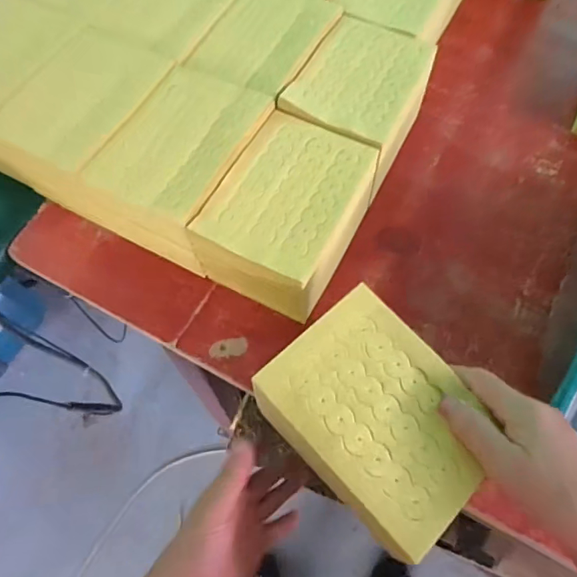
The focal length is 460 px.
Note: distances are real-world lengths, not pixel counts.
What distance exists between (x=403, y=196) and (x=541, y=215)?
0.512 feet

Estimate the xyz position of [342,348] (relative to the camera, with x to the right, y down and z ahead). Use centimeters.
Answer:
(4.2, 4.6, 34.9)

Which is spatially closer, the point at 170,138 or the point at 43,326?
the point at 170,138

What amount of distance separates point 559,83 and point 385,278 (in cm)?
40.2

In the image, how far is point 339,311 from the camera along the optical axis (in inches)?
14.12

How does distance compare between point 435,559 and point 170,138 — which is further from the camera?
point 435,559

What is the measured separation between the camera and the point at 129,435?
1.207 m

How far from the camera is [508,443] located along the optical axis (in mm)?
295

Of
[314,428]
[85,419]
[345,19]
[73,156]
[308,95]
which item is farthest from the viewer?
[85,419]

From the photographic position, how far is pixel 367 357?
348 mm

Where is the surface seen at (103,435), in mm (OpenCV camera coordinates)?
(-481, 384, 1189)

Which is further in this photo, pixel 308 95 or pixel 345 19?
pixel 345 19

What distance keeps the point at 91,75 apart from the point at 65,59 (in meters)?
0.037

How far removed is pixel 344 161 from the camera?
0.428m

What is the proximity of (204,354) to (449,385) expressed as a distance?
23.2cm

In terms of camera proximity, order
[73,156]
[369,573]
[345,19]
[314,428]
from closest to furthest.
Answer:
1. [314,428]
2. [73,156]
3. [345,19]
4. [369,573]

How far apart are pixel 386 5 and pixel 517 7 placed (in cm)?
29.6

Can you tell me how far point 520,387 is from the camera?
432 mm

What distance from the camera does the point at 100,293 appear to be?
0.482m

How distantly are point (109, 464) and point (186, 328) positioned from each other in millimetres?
900

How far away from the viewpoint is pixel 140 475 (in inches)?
47.27

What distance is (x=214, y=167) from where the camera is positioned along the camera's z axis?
1.371ft

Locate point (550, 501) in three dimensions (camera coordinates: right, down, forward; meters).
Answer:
(0.157, 0.128, 0.274)
